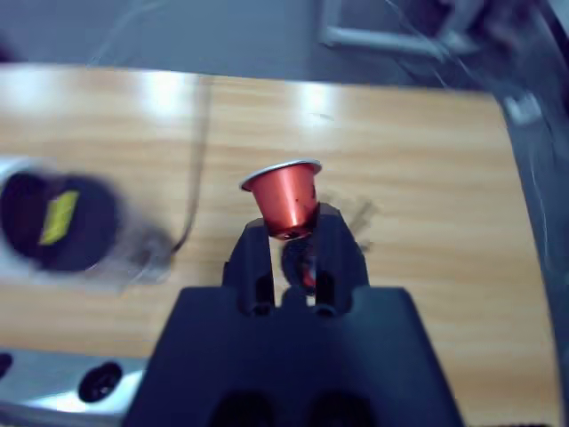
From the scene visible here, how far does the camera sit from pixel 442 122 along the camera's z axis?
0.513m

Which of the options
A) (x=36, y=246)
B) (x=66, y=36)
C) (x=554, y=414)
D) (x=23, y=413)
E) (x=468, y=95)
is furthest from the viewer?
(x=66, y=36)

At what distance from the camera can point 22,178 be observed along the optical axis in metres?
0.217

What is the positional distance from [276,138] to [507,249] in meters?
0.444

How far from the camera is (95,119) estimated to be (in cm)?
46.0

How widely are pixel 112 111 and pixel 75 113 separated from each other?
65 millimetres

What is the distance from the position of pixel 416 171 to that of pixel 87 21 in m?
2.101

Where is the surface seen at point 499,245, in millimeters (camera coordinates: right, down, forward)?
(355, 34, 450)

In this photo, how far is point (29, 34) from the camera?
4.806 ft

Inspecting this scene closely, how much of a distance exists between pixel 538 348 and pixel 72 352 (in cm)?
68.9

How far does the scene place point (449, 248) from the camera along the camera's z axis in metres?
0.441

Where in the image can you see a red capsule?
(284, 197)

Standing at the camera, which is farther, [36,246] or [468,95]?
[468,95]

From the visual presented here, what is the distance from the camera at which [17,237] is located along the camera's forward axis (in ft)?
0.703

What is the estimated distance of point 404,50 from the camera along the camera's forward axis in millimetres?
1549

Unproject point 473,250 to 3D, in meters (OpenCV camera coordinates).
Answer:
(0.306, 0.041, 0.444)

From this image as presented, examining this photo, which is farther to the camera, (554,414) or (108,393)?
(554,414)

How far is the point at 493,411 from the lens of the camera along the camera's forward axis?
14.72 inches
